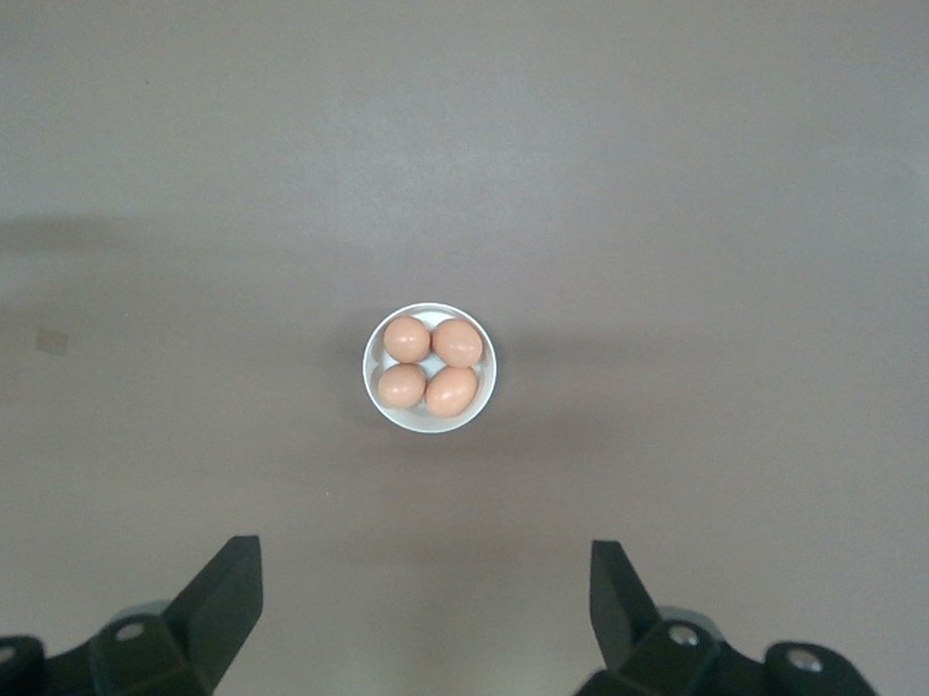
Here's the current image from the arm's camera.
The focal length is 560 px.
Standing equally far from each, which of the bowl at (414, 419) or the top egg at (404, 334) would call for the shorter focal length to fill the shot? the bowl
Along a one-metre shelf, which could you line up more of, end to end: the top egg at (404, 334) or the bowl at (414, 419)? the top egg
